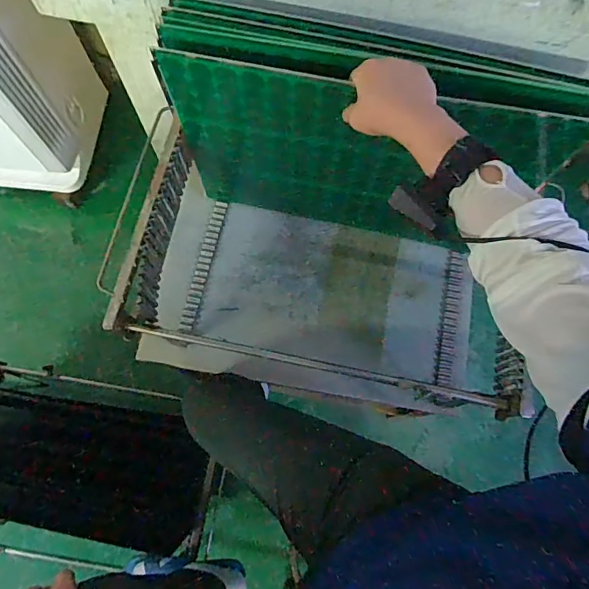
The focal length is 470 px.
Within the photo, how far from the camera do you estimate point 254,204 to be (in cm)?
97.2

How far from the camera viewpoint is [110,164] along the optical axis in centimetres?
150.6

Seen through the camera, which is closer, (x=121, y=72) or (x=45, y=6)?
(x=45, y=6)

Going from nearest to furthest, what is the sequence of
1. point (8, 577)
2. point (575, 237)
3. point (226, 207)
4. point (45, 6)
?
point (575, 237), point (45, 6), point (226, 207), point (8, 577)

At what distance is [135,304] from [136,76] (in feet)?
1.431

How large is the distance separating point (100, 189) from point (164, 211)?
855 millimetres

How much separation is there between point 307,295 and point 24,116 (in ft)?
2.846

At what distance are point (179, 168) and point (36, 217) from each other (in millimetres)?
992

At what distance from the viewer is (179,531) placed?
3.520ft

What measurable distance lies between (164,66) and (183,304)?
0.435m

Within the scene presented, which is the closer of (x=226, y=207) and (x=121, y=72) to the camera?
(x=121, y=72)

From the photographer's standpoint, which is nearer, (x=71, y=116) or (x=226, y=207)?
(x=226, y=207)

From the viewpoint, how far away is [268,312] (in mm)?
925

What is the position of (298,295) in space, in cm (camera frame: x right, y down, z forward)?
(0.9, 0.2, 93.5)

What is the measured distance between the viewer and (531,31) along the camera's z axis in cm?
59.4

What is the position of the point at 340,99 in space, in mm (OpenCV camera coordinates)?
(57, -241, 588)

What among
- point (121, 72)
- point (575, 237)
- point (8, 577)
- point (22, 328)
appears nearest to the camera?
point (575, 237)

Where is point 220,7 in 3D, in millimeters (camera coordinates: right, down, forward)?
(-96, -370, 612)

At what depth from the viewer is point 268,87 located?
611 millimetres

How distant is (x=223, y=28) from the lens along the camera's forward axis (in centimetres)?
60.4

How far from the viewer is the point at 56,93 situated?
1.295 m

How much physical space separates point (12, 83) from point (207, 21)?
771 mm

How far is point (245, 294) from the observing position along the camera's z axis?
3.046ft
